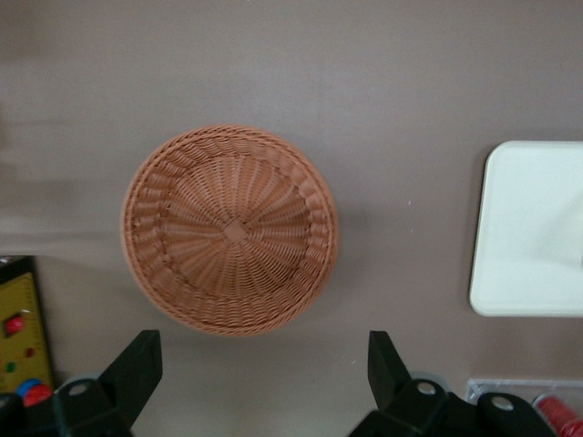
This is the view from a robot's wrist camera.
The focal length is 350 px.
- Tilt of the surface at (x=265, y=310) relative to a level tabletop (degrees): 63°
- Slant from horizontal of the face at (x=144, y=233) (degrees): 59°
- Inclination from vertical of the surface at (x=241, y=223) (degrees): 89°
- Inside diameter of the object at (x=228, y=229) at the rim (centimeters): 27.2 centimeters
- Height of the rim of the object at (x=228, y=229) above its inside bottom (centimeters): 4.7 centimeters
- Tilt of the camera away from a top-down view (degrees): 12°
